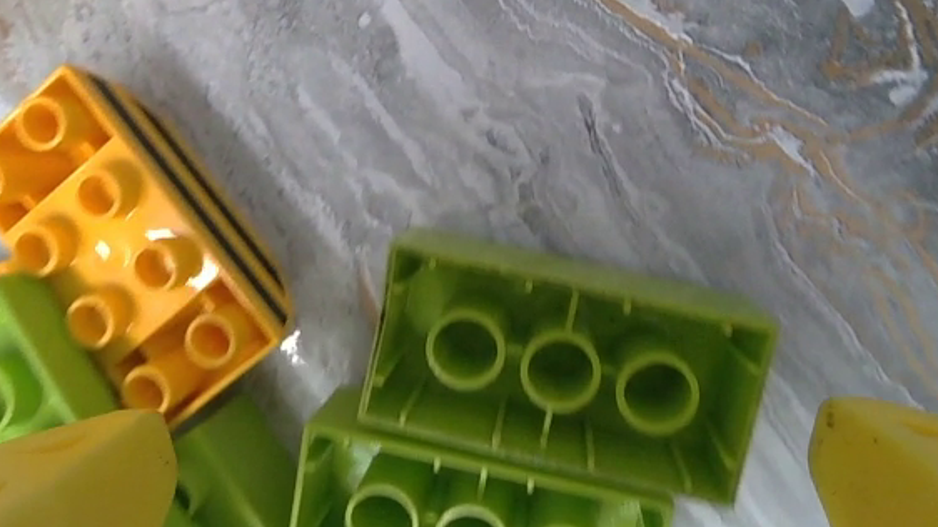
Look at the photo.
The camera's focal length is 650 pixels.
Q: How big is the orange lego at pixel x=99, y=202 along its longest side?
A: 6.2 centimeters.
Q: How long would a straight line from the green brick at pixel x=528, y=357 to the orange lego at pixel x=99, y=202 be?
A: 8.1 centimeters.
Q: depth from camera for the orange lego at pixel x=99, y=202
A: 11.6 centimeters.
